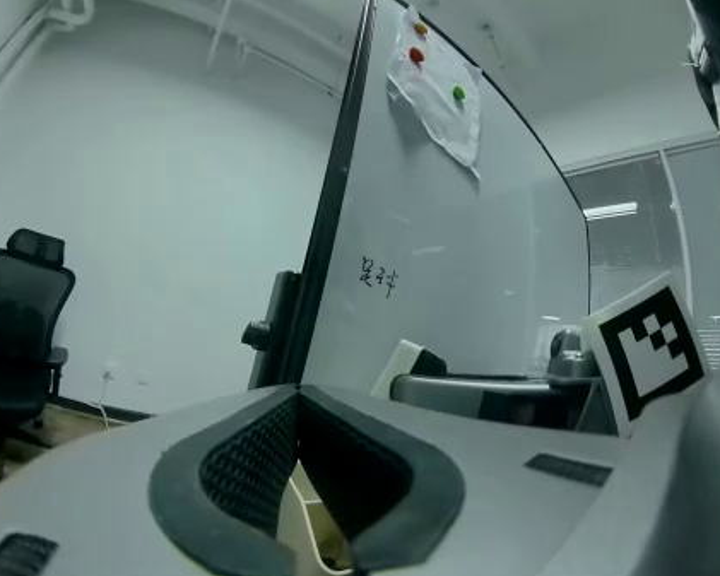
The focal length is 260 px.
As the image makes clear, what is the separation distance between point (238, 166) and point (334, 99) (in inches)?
52.85

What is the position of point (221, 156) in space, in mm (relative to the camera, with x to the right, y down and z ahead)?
(-1029, -1012, 1617)

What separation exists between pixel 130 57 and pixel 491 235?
2.66 metres

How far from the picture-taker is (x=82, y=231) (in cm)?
104.1

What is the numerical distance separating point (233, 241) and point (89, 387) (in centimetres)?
150.1

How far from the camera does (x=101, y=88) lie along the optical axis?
94.1 centimetres

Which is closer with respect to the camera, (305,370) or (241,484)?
(241,484)

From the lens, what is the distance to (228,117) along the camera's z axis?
63.67 inches

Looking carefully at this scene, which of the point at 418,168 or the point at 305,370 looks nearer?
the point at 305,370

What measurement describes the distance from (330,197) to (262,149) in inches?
80.61

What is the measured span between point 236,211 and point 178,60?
1.45 m

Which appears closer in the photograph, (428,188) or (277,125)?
(428,188)

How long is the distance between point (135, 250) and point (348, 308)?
181.2 cm

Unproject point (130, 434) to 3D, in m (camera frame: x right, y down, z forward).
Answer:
(-0.064, 0.047, 0.053)

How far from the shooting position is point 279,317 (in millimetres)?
198

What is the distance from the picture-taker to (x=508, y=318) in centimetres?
43.9

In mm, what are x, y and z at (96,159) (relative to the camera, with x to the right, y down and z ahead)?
(-1737, -852, 1033)

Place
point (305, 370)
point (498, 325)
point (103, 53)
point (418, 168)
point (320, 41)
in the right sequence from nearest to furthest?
point (305, 370), point (418, 168), point (498, 325), point (103, 53), point (320, 41)

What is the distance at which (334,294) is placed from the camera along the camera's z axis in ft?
0.77

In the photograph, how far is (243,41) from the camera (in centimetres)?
148.1

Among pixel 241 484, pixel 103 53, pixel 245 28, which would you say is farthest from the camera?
pixel 245 28

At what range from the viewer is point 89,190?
3.398 ft

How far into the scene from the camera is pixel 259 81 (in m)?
1.75
